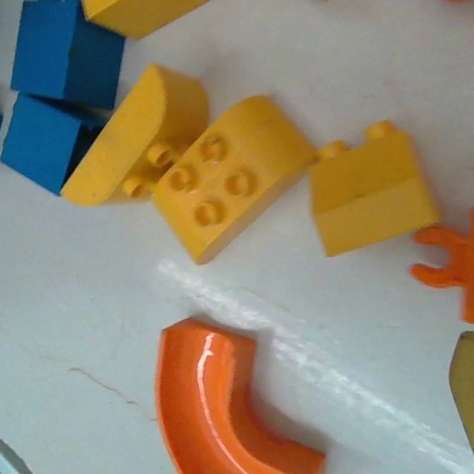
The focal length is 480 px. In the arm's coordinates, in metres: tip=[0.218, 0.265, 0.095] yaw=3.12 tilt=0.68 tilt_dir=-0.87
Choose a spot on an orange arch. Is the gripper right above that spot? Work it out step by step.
Orange arch: at (194, 403)
Where the gripper would land: (325, 285)
Gap right in the image: about -0.047 m
Gap up in the image: about -0.047 m
Image right, in the arm's axes = (cos(yaw), sin(yaw)) = (cos(3.12), sin(3.12)) = (-1.000, 0.022)
Image up, in the arm's axes = (-sin(yaw), cos(yaw)) = (-0.022, -1.000)
Move = gap right * image right + gap up * image up = -0.047 * (-1.000, 0.022) + (-0.047) * (-0.022, -1.000) = (0.048, 0.046) m
New position = tip + move = (0.218, 0.265) + (0.048, 0.046) = (0.266, 0.311) m
Distance to move = sqrt(0.048^2 + 0.046^2) = 0.066 m
Lined up (within 0.02 m)? 0.066 >= 0.02, so no
